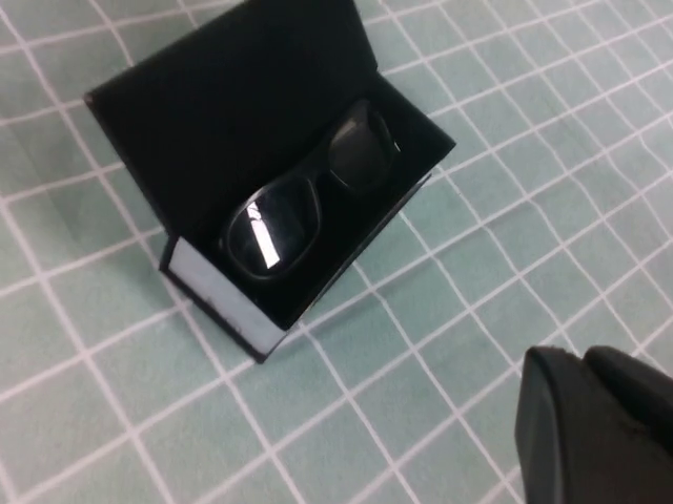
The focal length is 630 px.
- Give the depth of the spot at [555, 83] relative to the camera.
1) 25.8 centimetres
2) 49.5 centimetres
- 2
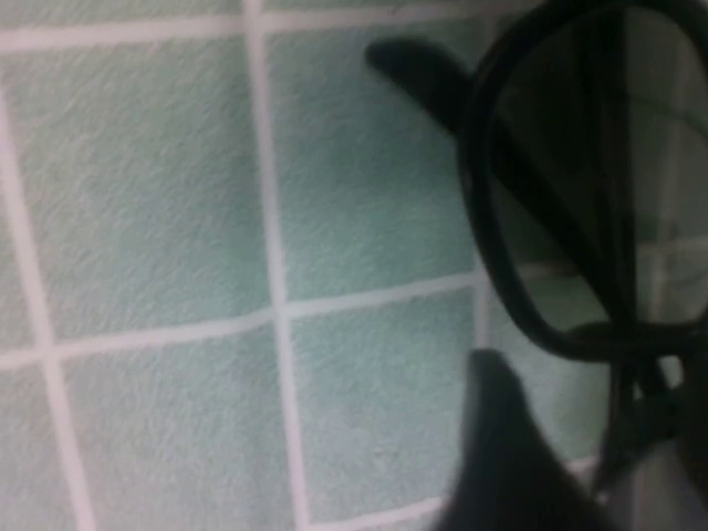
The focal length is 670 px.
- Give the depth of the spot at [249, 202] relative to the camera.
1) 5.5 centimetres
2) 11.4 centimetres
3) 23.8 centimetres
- 2
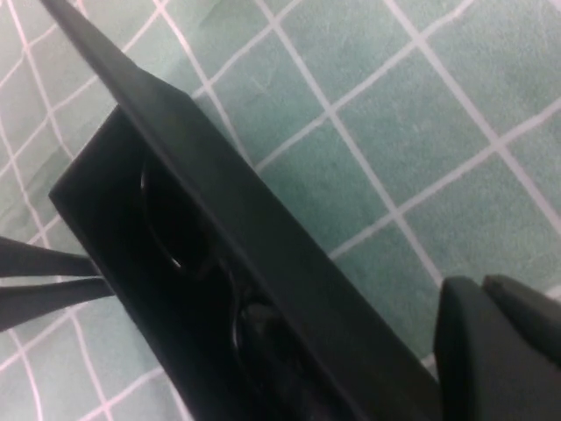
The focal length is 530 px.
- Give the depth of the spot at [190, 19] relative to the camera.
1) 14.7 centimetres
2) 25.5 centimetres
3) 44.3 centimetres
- 2
